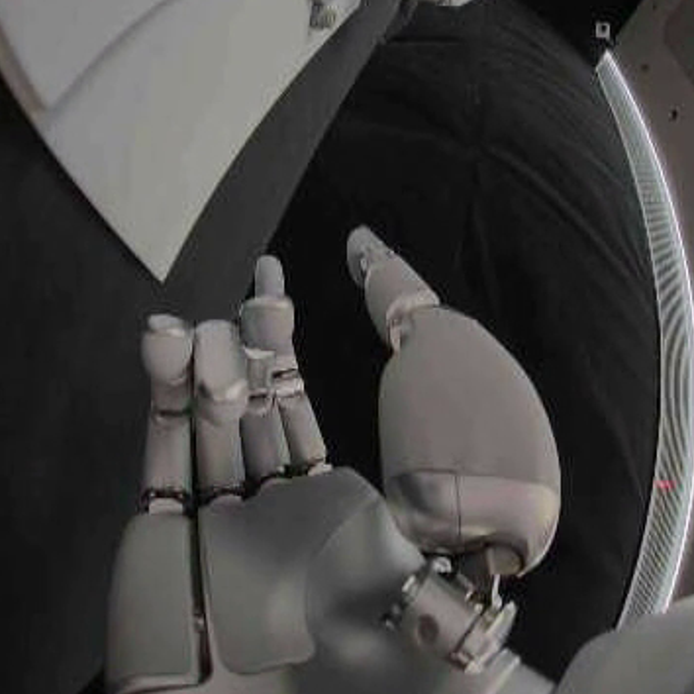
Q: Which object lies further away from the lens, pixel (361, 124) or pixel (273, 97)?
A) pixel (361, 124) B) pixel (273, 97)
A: A)
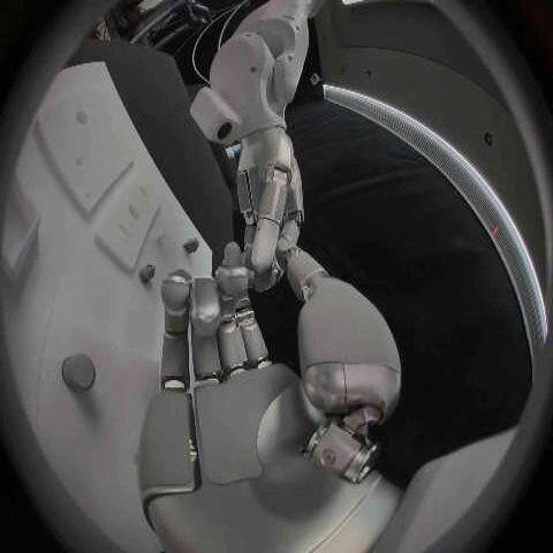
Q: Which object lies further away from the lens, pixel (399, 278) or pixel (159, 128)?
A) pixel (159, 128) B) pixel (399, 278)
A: B)
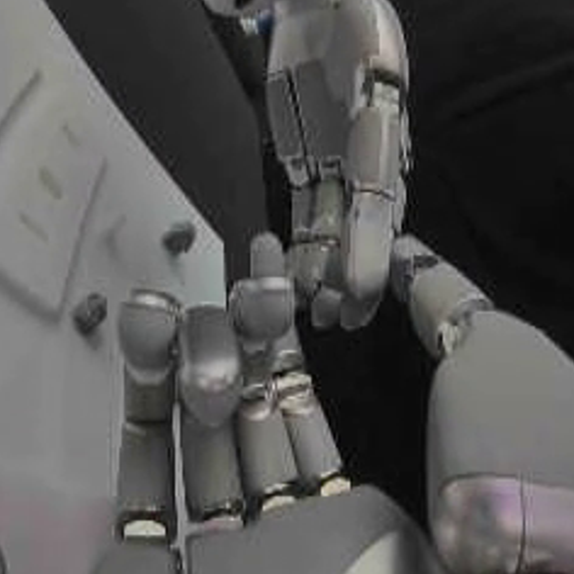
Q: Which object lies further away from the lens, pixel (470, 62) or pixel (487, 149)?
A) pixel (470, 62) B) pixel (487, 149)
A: A)
